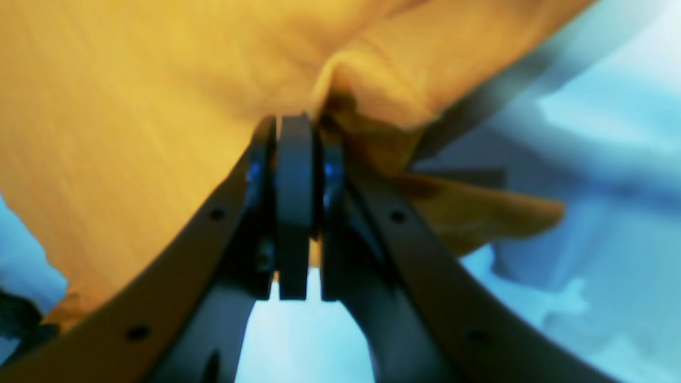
I'd like the distance from the camera to pixel 572,230. (Unit: cm) Number only.
14.8
How far do you reckon pixel 572,230 is from pixel 286,67? (Unit: cm) Number only.
12.3
Could you work out the distance between pixel 664,350 and pixel 672,103? (Unit: cm) Number only.
8.8
How long would a straight line from pixel 1,0 to pixel 433,317 be? (Unit: cm) Number only.
36.2
camera to pixel 664,350 distance pls
(Unit: cm) Number only.
15.2
How far away does pixel 433,317 sit from the point where this was shot? (Unit: cm) Number only.
6.2
Nearer to camera: pixel 286,67, or pixel 456,203?
pixel 456,203
